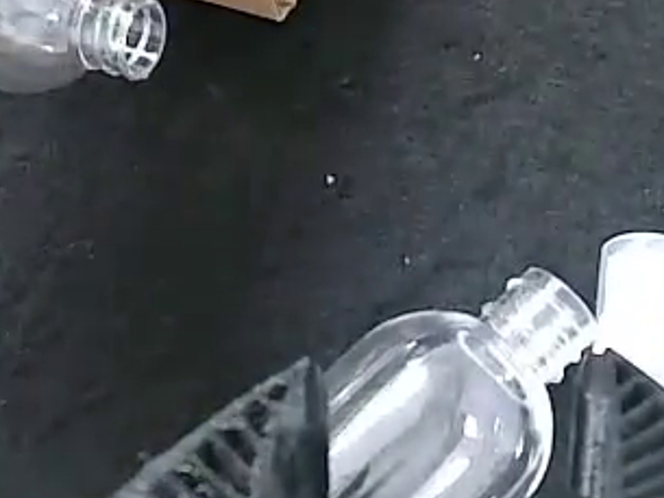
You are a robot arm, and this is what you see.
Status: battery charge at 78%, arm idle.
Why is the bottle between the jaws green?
It isn't green; that bottle is clear and colourless.
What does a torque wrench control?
How tightly a fastener is turned
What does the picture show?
A clear, open bottle lies between black ribbed gripper fingers on a dark surface, with a white object beside it and another clear bottle at the top left.
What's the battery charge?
The battery charge is 78%.
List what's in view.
Two clear bottles, a white object, a brown item's edge, black gripper fingers, a dark surface
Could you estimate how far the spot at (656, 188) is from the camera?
Depth: 19.8 cm.
